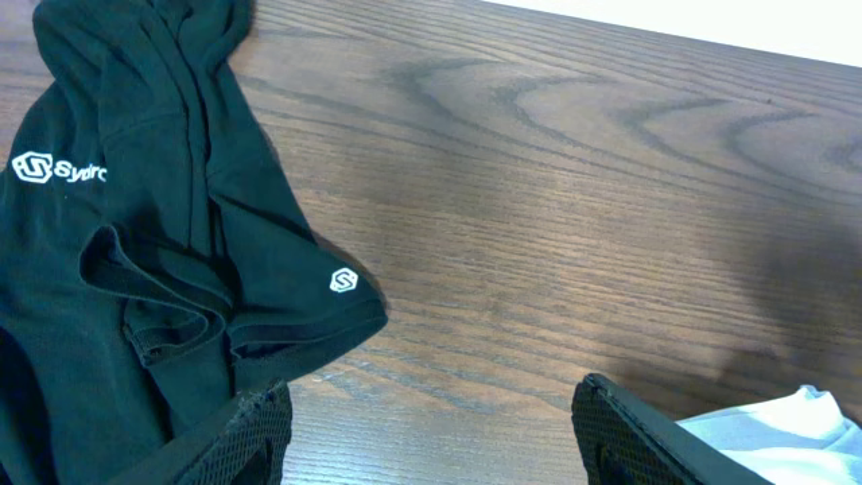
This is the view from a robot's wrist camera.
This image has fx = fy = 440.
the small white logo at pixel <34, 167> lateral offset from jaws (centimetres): 27.2 left
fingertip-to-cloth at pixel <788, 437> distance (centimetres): 34.8
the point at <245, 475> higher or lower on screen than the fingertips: lower
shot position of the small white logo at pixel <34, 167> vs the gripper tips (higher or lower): higher
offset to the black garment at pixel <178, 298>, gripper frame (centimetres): 15.3 left, 7.2 down, 14.8 forward
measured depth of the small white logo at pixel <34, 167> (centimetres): 29.5
